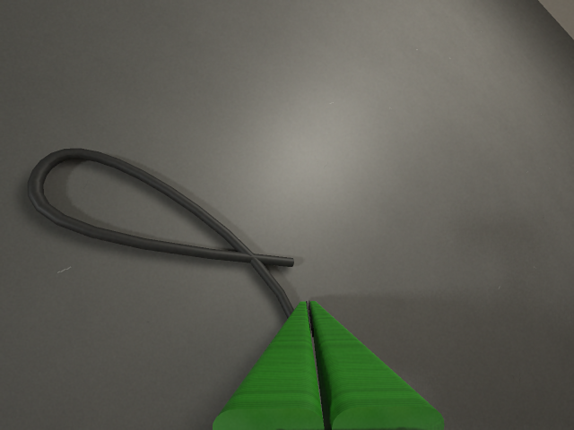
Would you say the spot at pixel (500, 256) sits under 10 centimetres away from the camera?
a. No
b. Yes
a

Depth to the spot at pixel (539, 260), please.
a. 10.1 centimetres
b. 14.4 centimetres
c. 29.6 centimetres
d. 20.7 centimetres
c

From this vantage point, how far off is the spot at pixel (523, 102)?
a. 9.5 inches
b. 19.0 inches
b

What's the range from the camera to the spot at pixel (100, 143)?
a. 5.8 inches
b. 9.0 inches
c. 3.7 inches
a

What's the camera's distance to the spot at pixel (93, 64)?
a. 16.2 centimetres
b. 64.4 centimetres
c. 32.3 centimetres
a

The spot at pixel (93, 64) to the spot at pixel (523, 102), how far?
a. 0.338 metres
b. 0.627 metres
b

